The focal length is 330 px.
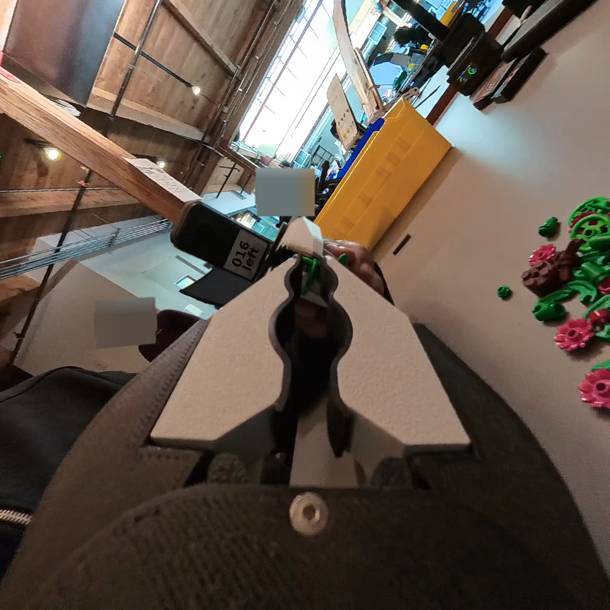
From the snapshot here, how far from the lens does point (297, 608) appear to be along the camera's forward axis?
0.142ft

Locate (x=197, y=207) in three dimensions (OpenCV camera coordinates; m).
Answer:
(-0.090, -0.083, 0.272)

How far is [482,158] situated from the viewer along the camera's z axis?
34.1cm

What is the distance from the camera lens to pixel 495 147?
32.7cm

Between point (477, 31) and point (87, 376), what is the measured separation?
0.762 metres

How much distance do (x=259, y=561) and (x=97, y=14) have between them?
288.8 centimetres

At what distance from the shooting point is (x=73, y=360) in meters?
3.930

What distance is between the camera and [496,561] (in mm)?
47

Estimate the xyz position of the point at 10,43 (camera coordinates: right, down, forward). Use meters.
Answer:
(-1.771, -1.584, 1.925)

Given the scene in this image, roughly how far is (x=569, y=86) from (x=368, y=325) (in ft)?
1.061

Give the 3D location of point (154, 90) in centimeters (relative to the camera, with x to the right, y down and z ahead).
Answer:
(-198.1, -285.3, 422.0)

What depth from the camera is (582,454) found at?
0.375 ft

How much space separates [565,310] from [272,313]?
0.455 ft

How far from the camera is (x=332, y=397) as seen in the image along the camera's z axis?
7.4 centimetres

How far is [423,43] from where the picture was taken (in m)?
4.175

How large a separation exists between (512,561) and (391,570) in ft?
0.056

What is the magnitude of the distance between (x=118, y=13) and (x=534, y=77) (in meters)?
2.679

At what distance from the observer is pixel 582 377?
5.03 inches
